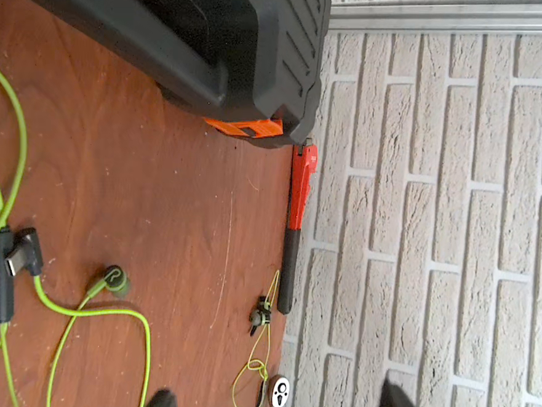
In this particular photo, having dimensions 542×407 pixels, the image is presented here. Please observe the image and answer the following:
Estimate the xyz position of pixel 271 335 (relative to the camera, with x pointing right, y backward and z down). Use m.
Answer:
(0.001, -0.540, 0.153)

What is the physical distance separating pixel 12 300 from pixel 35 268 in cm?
1.4

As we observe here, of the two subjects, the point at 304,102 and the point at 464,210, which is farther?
the point at 464,210

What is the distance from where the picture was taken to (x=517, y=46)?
59.9cm

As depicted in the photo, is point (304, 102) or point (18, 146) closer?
point (18, 146)

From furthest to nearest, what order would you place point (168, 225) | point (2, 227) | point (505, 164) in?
point (505, 164), point (168, 225), point (2, 227)

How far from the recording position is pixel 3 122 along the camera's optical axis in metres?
0.168

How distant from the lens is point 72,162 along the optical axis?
0.666 feet

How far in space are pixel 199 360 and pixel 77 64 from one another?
243 millimetres

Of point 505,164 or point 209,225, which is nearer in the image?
point 209,225

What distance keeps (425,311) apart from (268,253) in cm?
27.9

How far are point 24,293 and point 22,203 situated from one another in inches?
1.49

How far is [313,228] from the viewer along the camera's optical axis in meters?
0.683

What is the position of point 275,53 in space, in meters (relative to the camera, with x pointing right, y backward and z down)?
(0.003, -0.230, -0.081)

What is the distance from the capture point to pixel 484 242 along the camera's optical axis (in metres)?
0.595

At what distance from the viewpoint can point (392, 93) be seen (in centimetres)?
65.6

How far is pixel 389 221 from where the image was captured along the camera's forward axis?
0.643 meters

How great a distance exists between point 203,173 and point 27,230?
150 mm

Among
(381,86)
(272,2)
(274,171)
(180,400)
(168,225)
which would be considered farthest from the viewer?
(381,86)

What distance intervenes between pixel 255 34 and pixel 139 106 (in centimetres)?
8.0

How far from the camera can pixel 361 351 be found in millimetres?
643

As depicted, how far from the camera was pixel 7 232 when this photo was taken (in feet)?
0.572

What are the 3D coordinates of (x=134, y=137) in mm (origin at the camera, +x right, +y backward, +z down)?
(-80, -242, -37)
